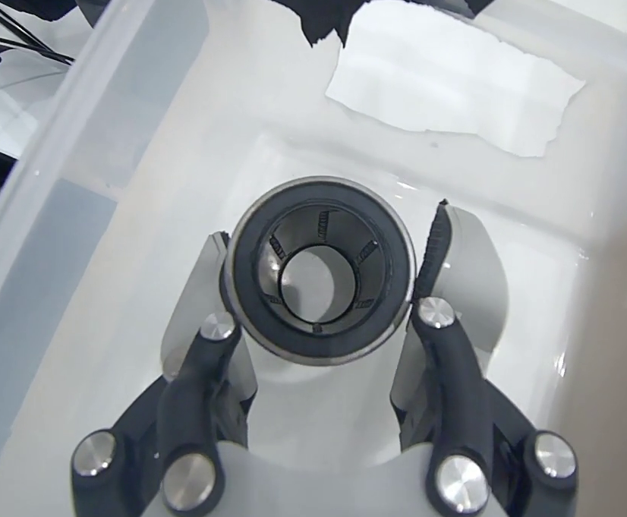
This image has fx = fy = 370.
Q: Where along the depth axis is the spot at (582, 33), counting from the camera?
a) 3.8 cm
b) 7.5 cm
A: b
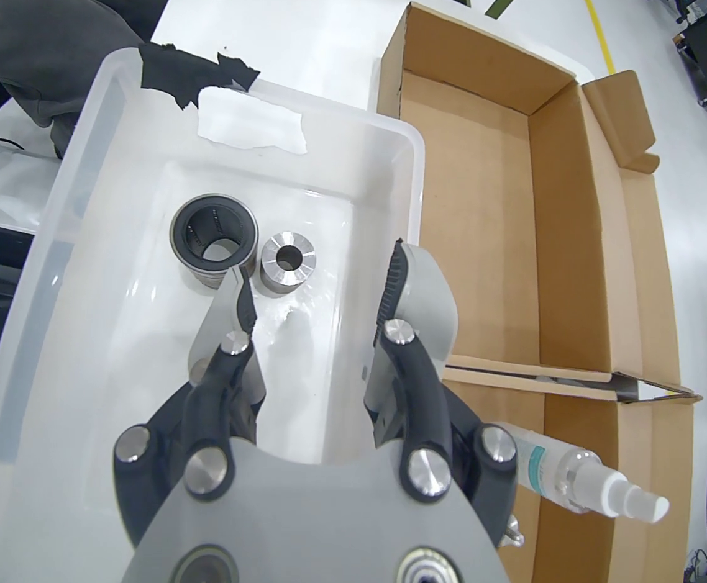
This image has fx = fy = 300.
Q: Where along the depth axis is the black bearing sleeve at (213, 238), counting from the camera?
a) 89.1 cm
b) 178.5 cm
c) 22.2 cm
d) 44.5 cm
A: c
